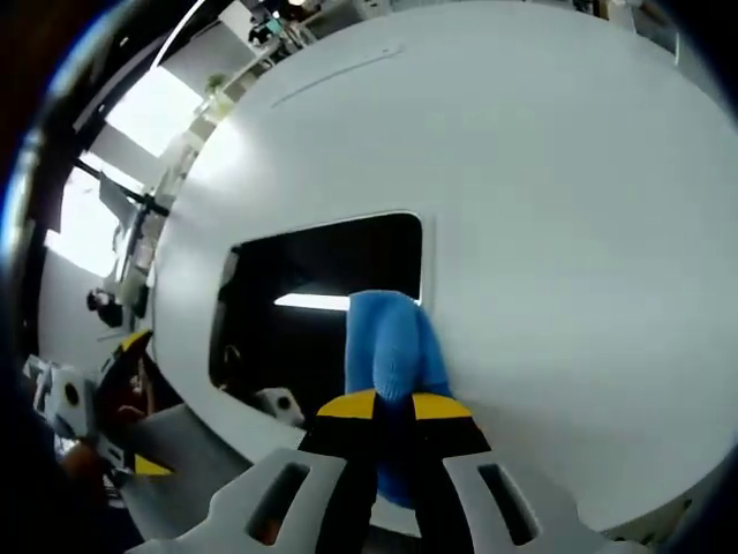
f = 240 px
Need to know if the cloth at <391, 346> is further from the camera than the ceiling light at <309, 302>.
no
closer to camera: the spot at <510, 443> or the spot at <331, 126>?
the spot at <510, 443>
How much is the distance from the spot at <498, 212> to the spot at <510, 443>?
142 mm
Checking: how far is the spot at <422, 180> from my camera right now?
171 mm
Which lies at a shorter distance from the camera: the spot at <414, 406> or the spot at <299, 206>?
the spot at <414, 406>
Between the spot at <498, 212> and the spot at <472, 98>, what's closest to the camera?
the spot at <498, 212>
